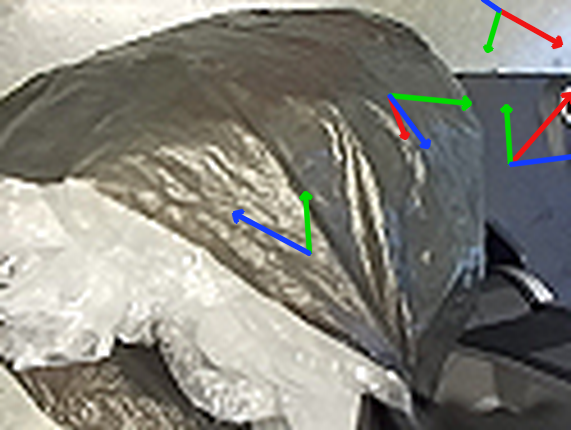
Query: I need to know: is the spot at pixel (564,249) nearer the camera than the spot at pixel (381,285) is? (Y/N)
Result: N
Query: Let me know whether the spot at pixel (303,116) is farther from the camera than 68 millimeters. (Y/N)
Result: Y
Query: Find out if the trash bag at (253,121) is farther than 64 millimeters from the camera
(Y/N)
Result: Y
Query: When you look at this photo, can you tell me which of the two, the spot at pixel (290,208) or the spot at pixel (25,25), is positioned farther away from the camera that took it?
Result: spot at pixel (25,25)
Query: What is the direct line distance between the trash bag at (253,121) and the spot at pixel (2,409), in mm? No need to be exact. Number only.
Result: 748
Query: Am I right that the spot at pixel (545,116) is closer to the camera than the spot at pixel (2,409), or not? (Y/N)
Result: Y
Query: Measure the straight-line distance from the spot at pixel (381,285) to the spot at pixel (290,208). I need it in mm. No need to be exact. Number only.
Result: 38
